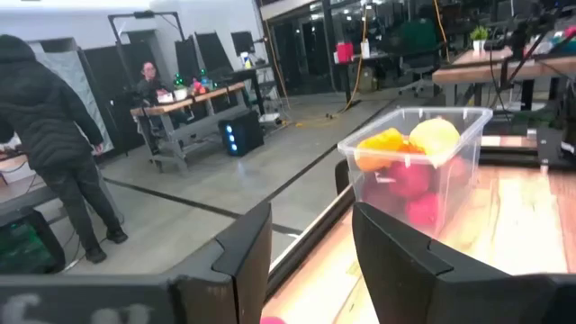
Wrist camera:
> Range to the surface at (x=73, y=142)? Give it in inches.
77 inches.
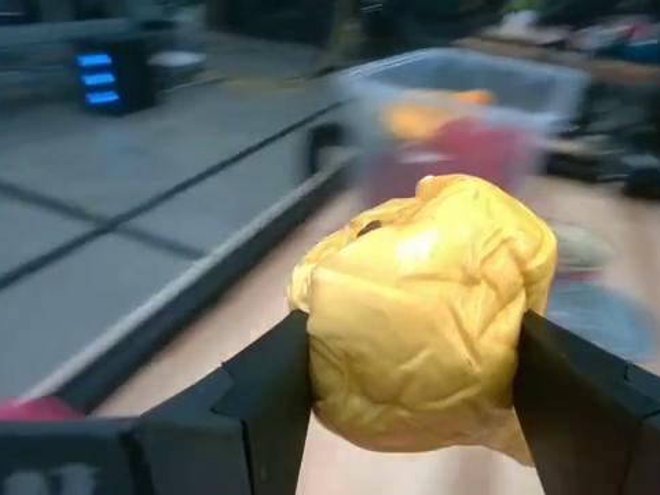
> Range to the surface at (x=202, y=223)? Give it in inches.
84 inches.
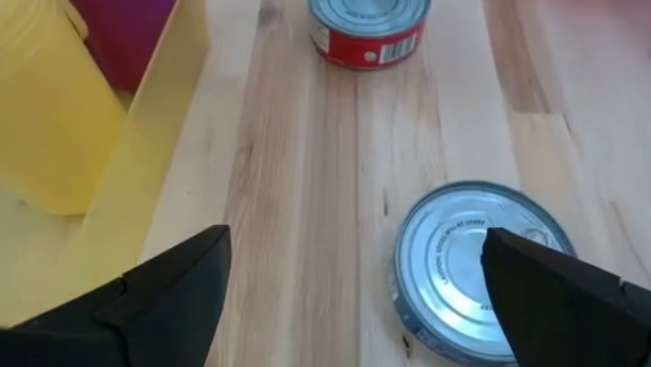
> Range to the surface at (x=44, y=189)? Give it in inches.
8 inches.
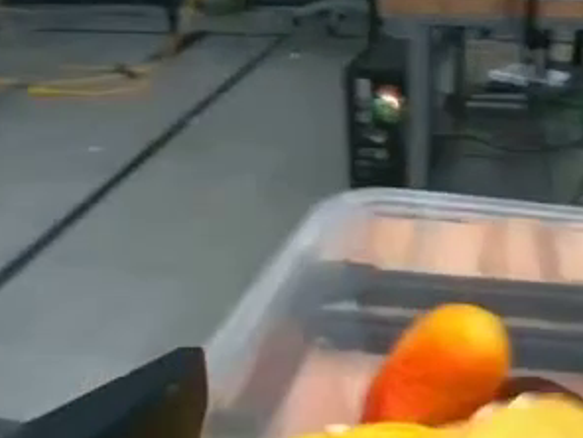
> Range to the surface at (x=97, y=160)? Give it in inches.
119 inches.
